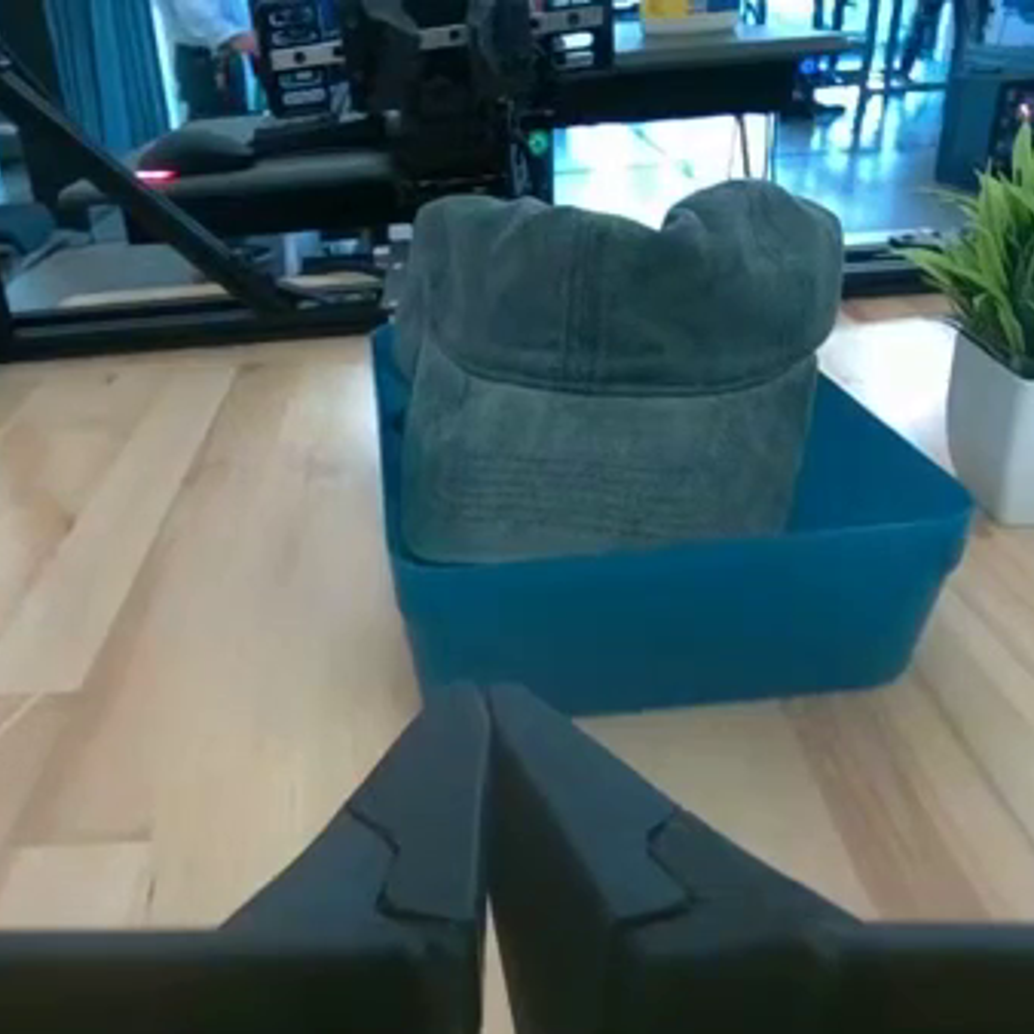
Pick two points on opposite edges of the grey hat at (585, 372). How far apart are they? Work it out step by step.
Real size ≈ 15.2 cm
Endpoints: (413, 382), (813, 360)
Apparent size = √((813 − 413)² + (382 − 360)²) = 401 px
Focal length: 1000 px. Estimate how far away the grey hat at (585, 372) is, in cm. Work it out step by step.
Depth = focal length × real size / apparent size = 1000 × 15.2 / 401 = 37.9 cm
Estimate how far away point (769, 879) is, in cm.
6.6
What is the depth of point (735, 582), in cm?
30.1
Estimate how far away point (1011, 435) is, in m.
0.392
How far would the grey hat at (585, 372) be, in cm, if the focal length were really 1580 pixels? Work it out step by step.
Depth = focal length × real size / apparent size = 1580 × 15.2 / 401 = 59.9 cm
